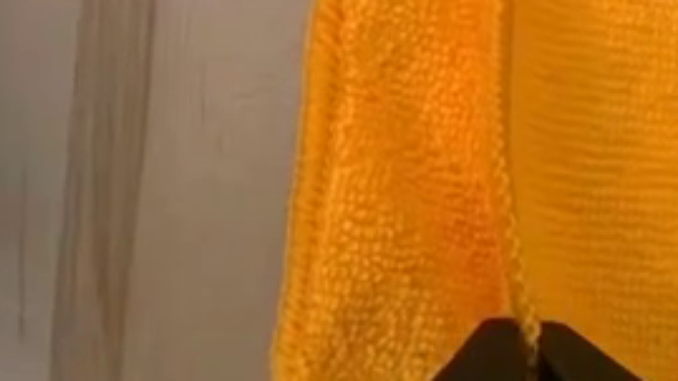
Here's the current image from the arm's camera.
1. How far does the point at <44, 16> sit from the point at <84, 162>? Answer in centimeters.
approx. 2.6 cm
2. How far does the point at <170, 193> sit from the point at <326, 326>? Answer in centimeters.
approx. 3.6 cm
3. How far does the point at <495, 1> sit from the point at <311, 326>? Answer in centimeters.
approx. 5.7 cm
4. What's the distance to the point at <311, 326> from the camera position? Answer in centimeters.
approx. 12.0 cm
